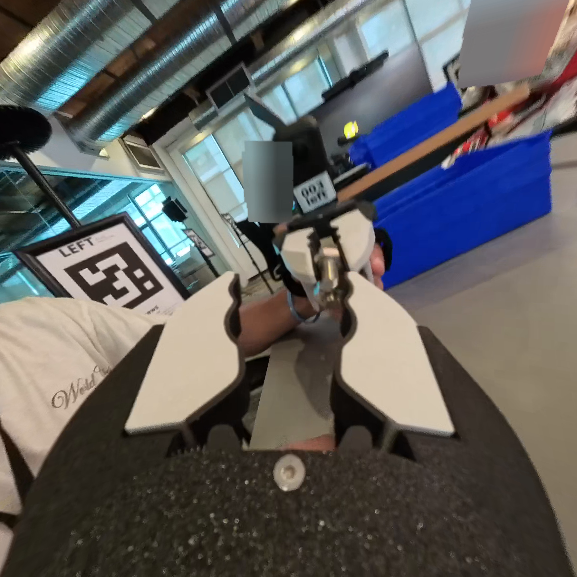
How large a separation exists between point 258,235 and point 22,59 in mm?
2341

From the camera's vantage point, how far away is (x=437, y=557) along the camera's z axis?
0.04 m

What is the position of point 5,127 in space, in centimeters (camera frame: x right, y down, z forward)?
(-132.0, -74.9, 125.4)

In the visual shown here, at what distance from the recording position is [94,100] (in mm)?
2970

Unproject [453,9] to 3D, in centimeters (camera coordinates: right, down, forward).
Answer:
(247.7, -415.9, 392.2)

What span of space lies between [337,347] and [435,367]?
26.7 centimetres

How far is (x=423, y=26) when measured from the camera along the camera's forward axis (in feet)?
13.20

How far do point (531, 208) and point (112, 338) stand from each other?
641 millimetres

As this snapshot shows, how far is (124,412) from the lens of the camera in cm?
6.3

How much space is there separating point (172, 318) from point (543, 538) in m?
0.10

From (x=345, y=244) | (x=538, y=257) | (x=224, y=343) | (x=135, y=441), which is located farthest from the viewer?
(x=538, y=257)

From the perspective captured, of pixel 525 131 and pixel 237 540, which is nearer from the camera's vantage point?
pixel 237 540

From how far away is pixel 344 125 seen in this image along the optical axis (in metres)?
3.53

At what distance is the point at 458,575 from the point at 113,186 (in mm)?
5173

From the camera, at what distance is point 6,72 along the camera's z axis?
2214 mm

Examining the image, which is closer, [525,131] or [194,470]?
[194,470]

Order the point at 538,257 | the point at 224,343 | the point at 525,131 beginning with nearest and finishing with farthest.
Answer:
1. the point at 224,343
2. the point at 538,257
3. the point at 525,131

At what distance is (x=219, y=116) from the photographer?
13.525 feet

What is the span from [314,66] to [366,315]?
560.1cm

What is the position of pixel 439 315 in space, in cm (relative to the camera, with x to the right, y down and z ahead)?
(16.9, 3.1, 28.7)

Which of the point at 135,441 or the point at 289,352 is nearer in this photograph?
the point at 135,441

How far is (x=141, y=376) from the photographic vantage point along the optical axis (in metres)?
0.07

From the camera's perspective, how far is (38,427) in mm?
296
